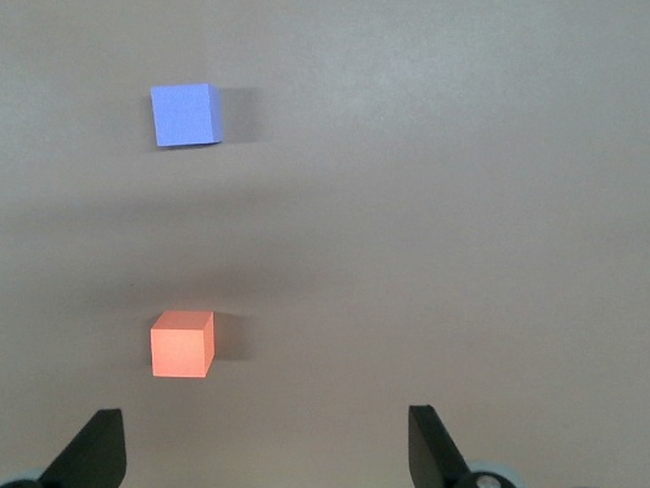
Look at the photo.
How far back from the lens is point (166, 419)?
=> 642 mm.
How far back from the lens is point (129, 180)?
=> 560 mm.
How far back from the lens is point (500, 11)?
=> 527 mm.
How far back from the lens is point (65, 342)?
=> 609 mm.
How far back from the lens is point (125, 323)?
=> 605 mm.
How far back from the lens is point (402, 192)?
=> 574 mm.
